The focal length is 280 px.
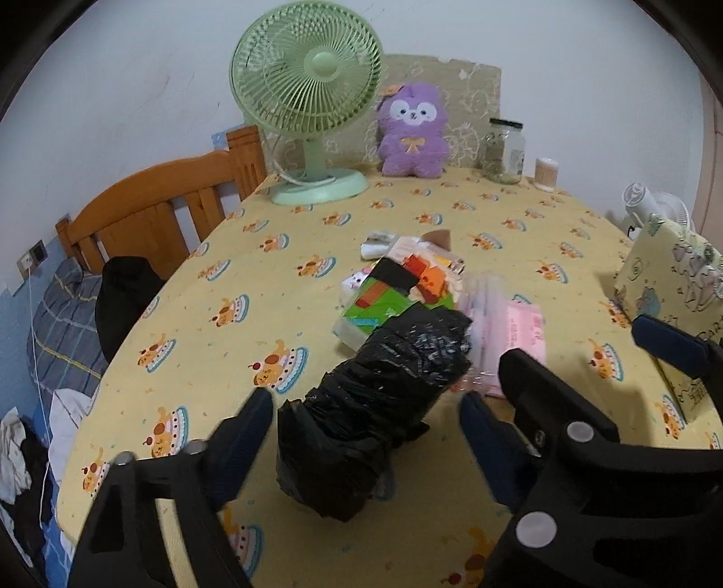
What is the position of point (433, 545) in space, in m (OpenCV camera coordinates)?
(0.030, 0.099, 0.088)

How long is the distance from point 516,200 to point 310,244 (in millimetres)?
360

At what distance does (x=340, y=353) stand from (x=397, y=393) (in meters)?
0.07

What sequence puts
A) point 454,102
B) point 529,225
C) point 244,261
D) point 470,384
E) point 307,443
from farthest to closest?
point 454,102, point 529,225, point 244,261, point 470,384, point 307,443

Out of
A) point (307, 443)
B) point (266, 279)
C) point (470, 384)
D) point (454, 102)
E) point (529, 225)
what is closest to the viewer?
point (307, 443)

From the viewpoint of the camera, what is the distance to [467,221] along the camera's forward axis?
32.4 cm

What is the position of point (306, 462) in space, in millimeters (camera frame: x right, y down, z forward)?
(-22, 55, 93)

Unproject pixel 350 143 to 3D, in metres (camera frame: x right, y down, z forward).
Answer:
(-0.033, -0.392, 0.545)

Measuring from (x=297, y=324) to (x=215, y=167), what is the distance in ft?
1.89

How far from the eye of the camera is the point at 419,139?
0.44 m

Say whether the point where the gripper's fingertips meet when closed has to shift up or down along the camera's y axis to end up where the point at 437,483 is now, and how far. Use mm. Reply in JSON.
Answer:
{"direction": "down", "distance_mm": 44}

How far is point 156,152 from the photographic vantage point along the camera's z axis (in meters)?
0.49

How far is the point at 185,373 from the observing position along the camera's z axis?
167mm

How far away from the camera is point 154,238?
0.63 meters

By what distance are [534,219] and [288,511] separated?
43.7 centimetres

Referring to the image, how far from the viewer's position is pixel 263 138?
0.52 metres

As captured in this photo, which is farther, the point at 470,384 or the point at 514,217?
the point at 514,217

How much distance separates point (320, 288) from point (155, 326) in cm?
16.4

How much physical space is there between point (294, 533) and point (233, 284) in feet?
0.72

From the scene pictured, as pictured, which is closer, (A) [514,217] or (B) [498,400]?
(B) [498,400]

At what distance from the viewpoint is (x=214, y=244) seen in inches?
12.65

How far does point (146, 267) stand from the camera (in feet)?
1.83

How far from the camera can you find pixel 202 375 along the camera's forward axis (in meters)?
0.17

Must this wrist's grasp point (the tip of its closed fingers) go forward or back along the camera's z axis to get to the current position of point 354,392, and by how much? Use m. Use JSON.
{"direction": "back", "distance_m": 0.020}

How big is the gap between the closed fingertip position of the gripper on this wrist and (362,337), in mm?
25

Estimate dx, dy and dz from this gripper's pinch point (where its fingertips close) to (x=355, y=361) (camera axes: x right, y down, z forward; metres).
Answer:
(-0.004, -0.016, -0.013)

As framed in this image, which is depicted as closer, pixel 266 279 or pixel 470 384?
pixel 470 384
